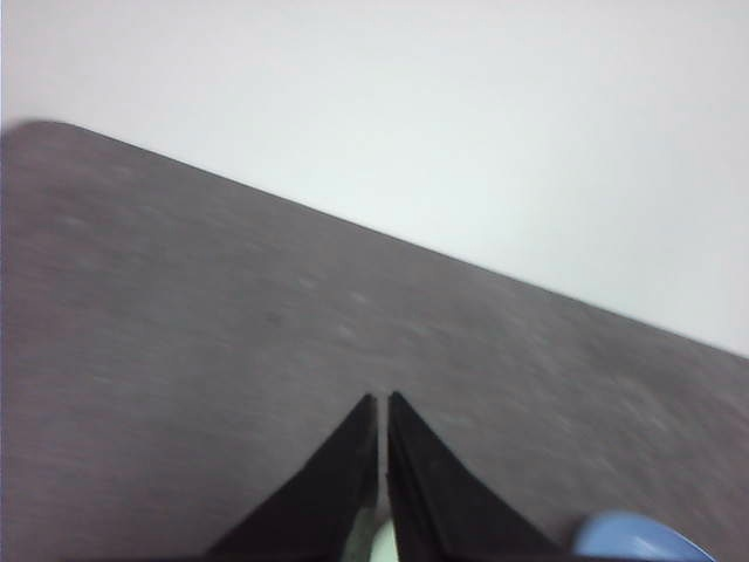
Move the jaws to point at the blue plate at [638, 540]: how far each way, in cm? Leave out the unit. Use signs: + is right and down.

+21.9, +30.0

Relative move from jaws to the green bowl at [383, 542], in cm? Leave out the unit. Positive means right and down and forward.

-0.1, +21.5, +16.6

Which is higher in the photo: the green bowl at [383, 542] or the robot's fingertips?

the robot's fingertips

